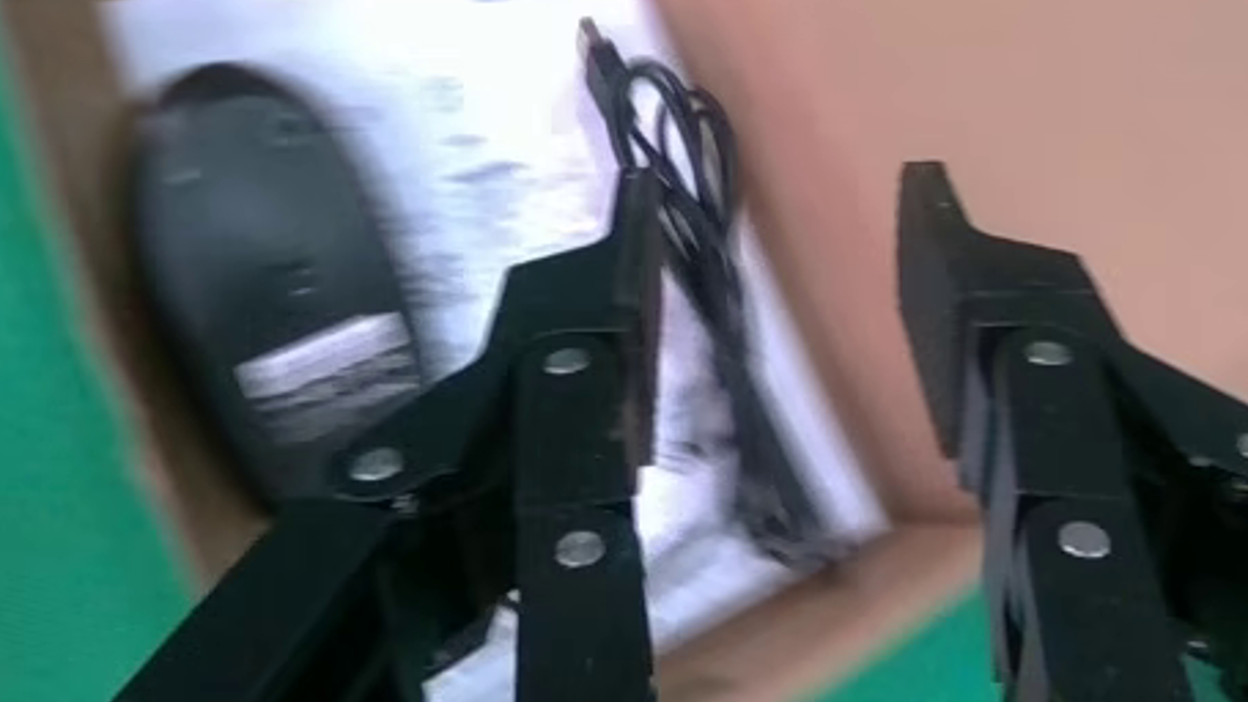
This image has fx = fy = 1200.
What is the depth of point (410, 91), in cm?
33.0
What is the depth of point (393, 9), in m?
0.334
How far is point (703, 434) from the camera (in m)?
0.330
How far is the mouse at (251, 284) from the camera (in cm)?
27.3
